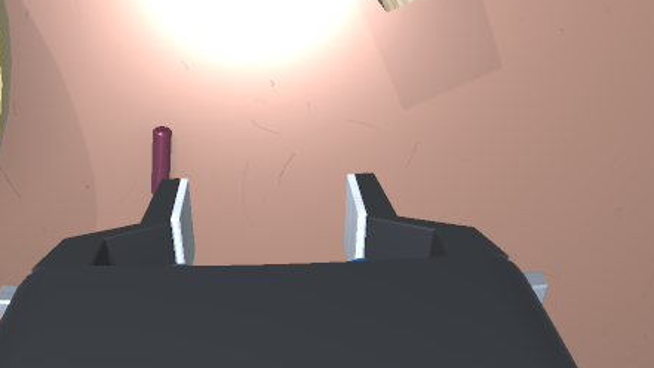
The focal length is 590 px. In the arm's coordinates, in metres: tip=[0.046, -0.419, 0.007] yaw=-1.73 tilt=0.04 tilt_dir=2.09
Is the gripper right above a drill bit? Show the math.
Drill bit: pixel (160, 156)
Spot straight below the gripper: (271, 104)
Offset right in the picture ≈ -0.045 m
Offset up in the picture ≈ -0.018 m
Picture right, in the arm's axes = (cos(yaw), sin(yaw)) = (cos(-1.73), sin(-1.73)) = (-0.159, -0.987)
Picture up, in the arm's axes = (-sin(yaw), cos(yaw)) = (0.987, -0.159)
Move = offset right · picture right + offset up · picture up = -0.045 · (-0.159, -0.987) + (-0.018) · (0.987, -0.159) = (-0.011, 0.047) m
Target = tip + move = (0.046, -0.419) + (-0.011, 0.047) = (0.035, -0.372) m
Distance to move = √((-0.011)² + 0.047²) = 0.048 m
Lined up (within 0.02 m)? 0.048 ≥ 0.02, so no
